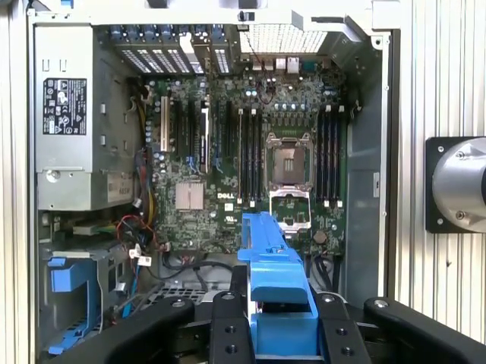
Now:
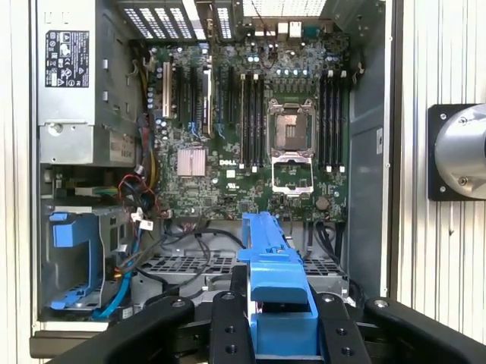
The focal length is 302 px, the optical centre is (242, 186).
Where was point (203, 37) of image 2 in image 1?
[201, 71]
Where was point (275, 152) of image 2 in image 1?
[273, 185]
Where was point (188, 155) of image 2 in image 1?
[186, 189]
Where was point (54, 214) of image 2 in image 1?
[52, 259]
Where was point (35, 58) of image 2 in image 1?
[33, 106]
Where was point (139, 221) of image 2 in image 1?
[137, 258]
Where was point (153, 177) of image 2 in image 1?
[151, 214]
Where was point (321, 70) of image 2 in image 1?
[319, 104]
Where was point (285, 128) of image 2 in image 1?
[283, 162]
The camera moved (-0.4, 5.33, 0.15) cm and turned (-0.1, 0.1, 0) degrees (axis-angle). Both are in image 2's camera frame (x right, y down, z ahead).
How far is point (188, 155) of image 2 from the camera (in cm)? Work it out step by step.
In image 1: (186, 189)
Lens distortion: small
With the camera's turn undone = (186, 189) rotated by (0.1, -0.1, 0) degrees = (185, 188)
Disparity in y = 188 - 155 = 33 px
Pixels from centre = 188 - 186 = 2 px
Depth = (focal length × move down - pixels from centre × move ahead) / disparity = (302 × 5.33 - 2 × 0.15) / 33 = (1609.66 - 0.3) / 33 = 1609.36 / 33 = 48.8 cm
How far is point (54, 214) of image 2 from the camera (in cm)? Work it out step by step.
In image 1: (52, 259)
Lens distortion: small
With the camera's turn undone = (52, 259) rotated by (0.1, -0.1, 0) degrees = (51, 259)
Disparity in y = 259 - 214 = 45 px
Pixels from centre = 259 - 186 = 73 px
Depth = (focal length × move down - pixels from centre × move ahead) / disparity = (302 × 5.33 - 73 × 0.15) / 45 = (1609.66 - 10.95) / 45 = 1598.71 / 45 = 35.5 cm
